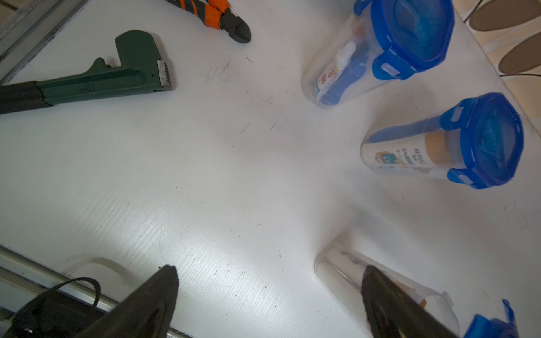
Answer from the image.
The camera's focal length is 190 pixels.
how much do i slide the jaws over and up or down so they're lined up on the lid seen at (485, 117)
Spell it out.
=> Twenty centimetres to the right; five centimetres up.
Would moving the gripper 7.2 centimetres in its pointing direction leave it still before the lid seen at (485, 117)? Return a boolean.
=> True
